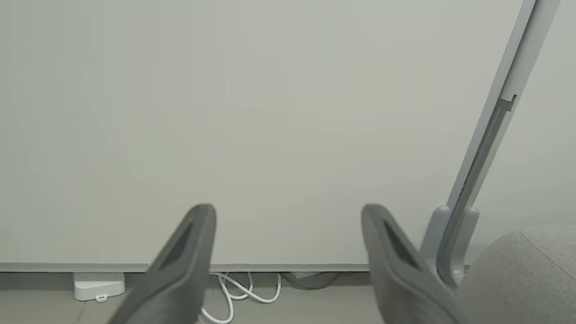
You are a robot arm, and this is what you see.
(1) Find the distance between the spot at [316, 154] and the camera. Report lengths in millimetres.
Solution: 736 millimetres.
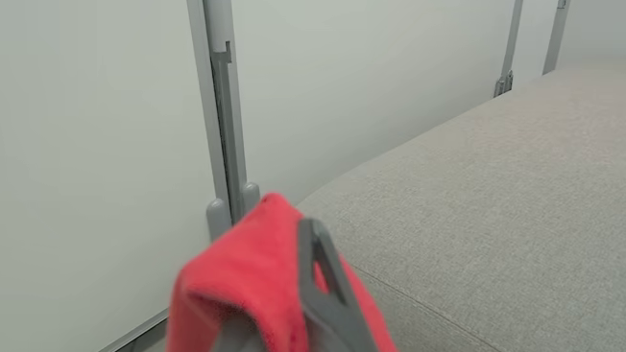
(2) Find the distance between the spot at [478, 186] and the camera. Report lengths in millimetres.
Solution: 571 millimetres.
